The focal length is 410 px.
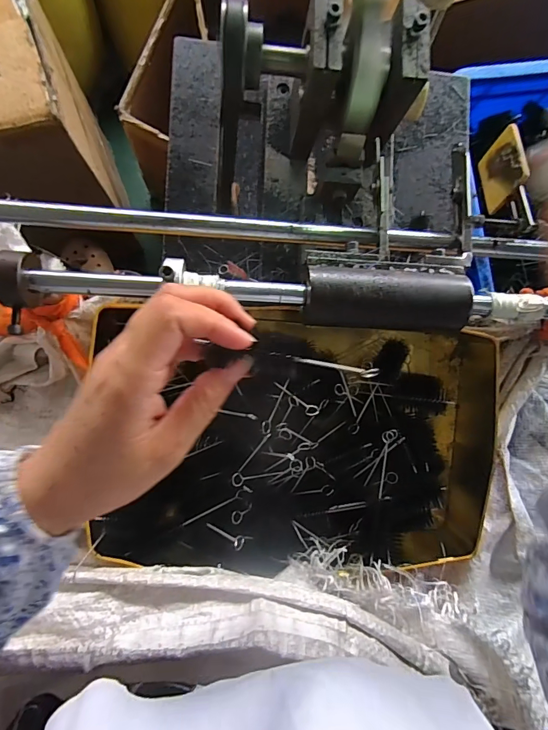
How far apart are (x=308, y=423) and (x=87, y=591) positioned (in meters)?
0.213

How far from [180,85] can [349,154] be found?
0.660 feet

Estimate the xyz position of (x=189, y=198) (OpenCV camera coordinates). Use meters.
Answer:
(-0.084, -0.165, 0.402)

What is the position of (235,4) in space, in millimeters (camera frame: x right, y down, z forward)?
(-27, -250, 281)

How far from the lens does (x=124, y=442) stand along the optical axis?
0.545 feet

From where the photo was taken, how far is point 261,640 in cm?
24.8

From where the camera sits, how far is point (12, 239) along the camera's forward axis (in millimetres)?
313

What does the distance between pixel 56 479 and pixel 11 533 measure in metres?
0.029

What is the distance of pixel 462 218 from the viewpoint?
12.35 inches

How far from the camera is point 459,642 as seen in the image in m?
0.313

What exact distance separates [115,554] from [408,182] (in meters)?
0.454

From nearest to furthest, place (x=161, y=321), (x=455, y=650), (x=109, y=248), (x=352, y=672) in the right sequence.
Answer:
(x=161, y=321) < (x=352, y=672) < (x=455, y=650) < (x=109, y=248)

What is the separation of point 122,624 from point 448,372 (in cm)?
36.0

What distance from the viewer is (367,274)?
0.940ft

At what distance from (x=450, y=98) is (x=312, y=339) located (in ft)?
1.031

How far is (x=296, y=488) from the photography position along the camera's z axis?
0.357m

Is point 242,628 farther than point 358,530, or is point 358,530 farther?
point 358,530

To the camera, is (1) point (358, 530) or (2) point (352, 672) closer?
(2) point (352, 672)

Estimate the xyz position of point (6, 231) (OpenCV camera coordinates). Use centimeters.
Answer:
(-20.4, -10.2, 31.0)

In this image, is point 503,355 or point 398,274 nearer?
point 398,274

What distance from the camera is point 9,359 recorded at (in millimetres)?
378

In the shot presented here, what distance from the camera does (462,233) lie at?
0.313 meters

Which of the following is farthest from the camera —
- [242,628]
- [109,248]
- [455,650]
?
[109,248]
